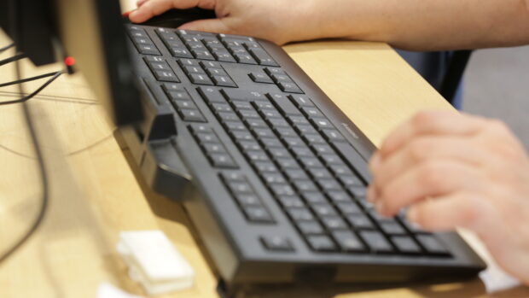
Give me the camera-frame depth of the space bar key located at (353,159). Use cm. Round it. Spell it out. Seventy-nine centimetres
